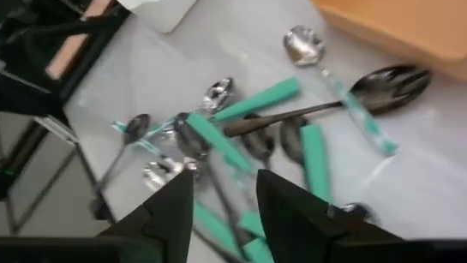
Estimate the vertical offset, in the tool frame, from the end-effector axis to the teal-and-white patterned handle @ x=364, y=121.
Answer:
2.7 cm down
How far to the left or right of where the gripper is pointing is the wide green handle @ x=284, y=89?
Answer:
9.0 cm right
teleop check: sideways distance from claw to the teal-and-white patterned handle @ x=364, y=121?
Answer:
15.0 cm right
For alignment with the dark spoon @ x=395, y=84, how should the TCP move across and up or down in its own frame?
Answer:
16.9 cm right, then 0.9 cm up
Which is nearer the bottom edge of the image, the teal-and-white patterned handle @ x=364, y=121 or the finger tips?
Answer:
the finger tips
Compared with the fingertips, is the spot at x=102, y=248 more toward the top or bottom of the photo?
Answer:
bottom
